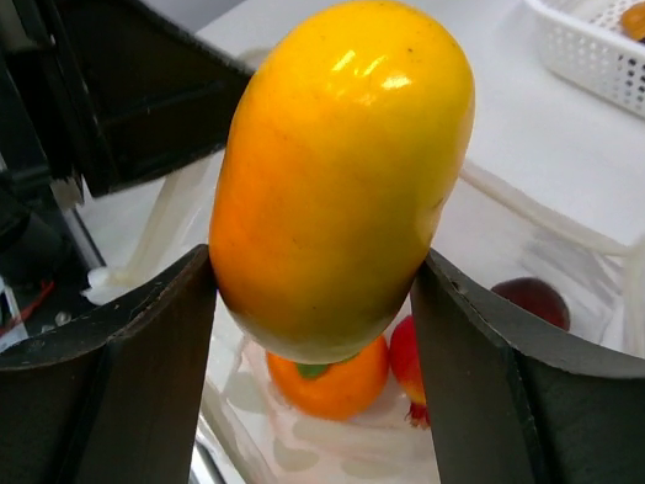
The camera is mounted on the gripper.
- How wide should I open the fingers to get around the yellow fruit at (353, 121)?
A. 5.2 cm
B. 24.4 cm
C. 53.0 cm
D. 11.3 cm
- A
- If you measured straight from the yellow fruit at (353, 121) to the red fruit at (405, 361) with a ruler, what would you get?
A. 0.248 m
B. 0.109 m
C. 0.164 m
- A
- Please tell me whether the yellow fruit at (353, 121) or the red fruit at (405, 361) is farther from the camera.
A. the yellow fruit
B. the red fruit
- B
